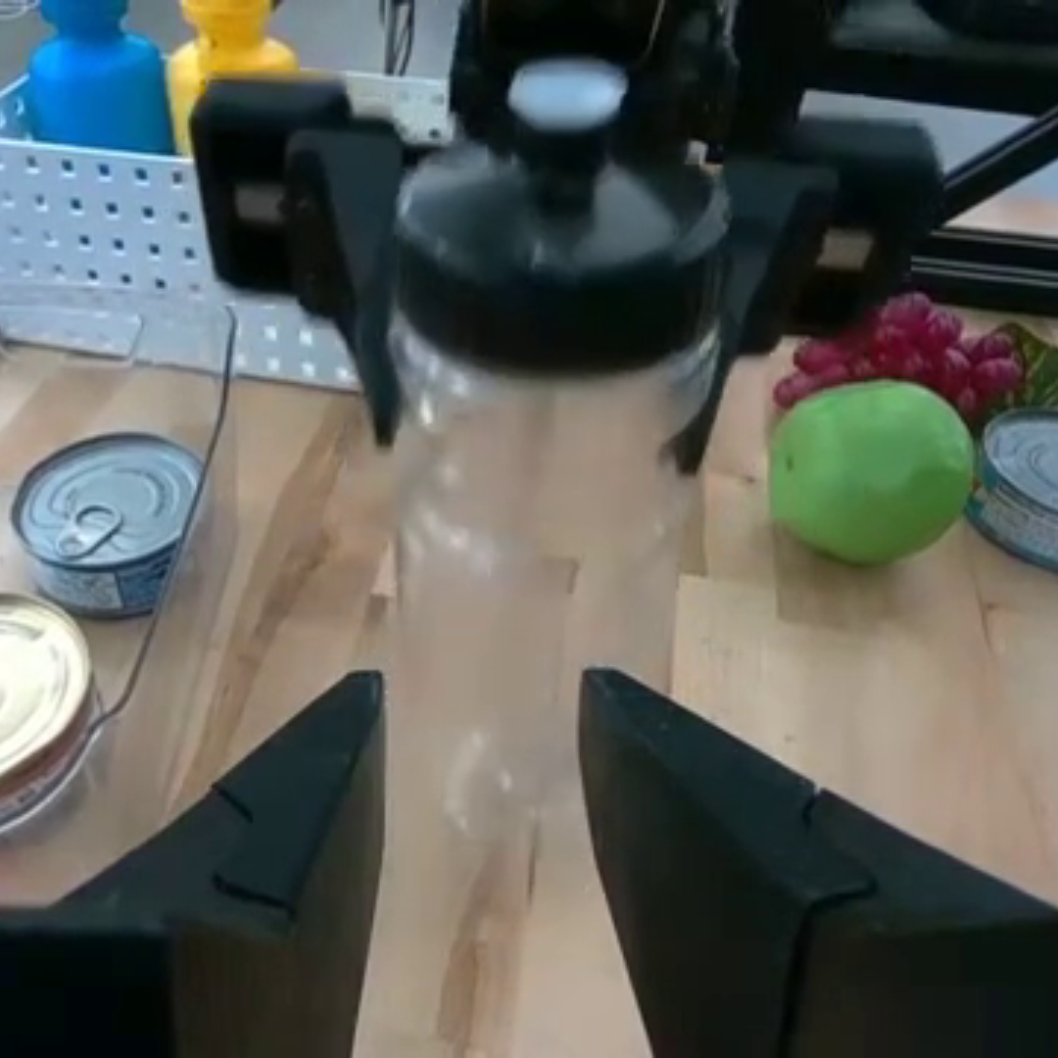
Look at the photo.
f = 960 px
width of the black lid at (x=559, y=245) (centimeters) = 5.9
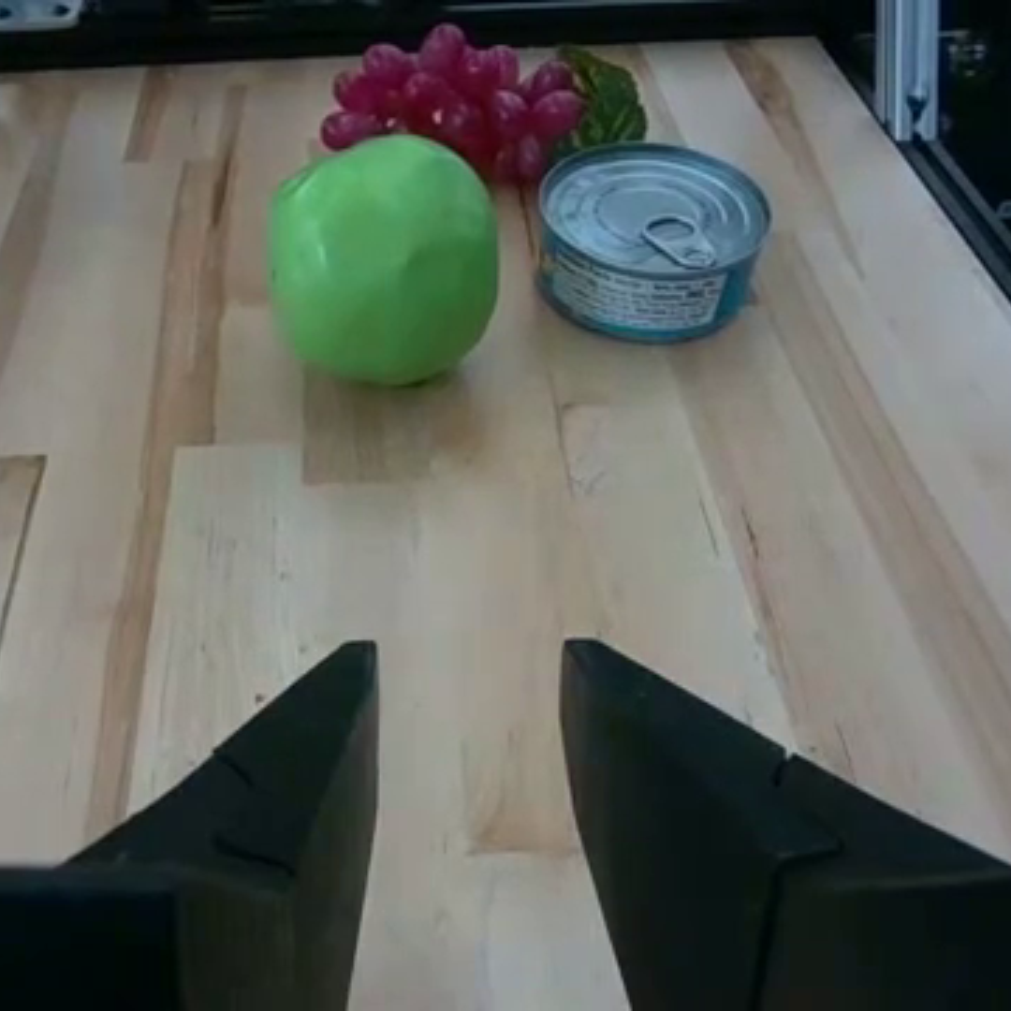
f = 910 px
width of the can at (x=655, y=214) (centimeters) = 7.7
